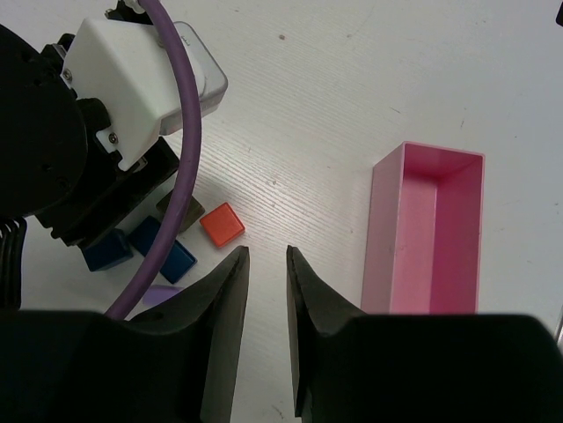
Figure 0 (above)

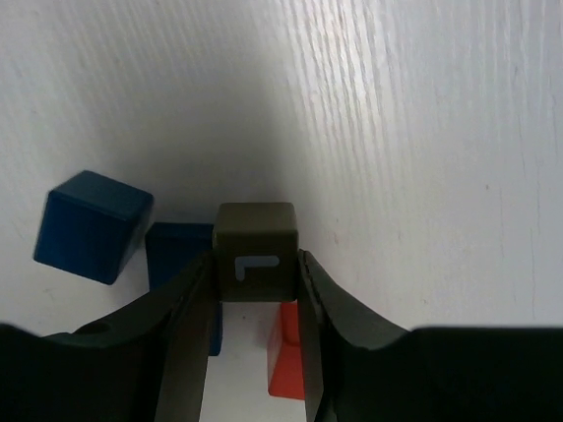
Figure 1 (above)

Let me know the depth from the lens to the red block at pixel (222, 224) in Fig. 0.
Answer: About 30.3 cm.
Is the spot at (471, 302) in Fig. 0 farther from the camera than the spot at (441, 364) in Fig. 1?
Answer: Yes.
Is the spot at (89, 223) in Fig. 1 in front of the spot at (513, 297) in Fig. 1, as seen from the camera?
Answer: Yes.
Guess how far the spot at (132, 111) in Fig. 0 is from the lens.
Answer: About 15.9 cm.
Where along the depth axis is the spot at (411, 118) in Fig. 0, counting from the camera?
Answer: About 36.7 cm.
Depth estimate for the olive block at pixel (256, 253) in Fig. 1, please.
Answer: About 13.3 cm.
